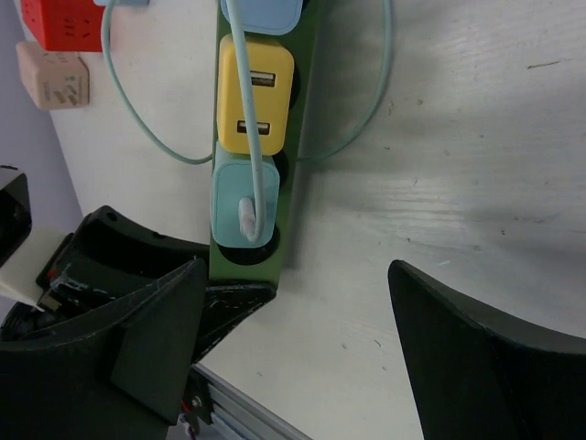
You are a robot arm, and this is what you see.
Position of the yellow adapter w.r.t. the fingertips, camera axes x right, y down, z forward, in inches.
-0.4, -3.0, -0.9
